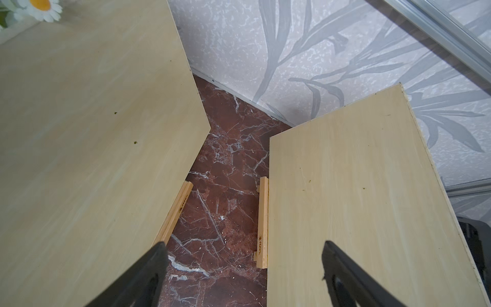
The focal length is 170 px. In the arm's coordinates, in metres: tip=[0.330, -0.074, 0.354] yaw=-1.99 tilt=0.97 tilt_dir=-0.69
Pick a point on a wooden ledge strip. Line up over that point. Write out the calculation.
Wooden ledge strip: at (263, 220)
Spot straight below the gripper: (188, 243)
Offset right in the picture ≈ 0.144 m
Offset up in the picture ≈ 0.042 m
Picture right, in the arm's axes = (cos(yaw), sin(yaw)) = (cos(-1.99), sin(-1.99)) = (-0.407, -0.913)
Picture up, in the arm's axes = (-sin(yaw), cos(yaw)) = (0.913, -0.407)
Move = offset right · picture right + offset up · picture up = 0.144 · (-0.407, -0.913) + 0.042 · (0.913, -0.407) = (-0.020, -0.149) m
New position = tip + move = (0.330, -0.074) + (-0.020, -0.149) = (0.310, -0.223) m
Length of the move = √((-0.020)² + (-0.149)²) = 0.150 m
Lined up to begin with (within 0.02 m)? 0.150 ≥ 0.02, so no
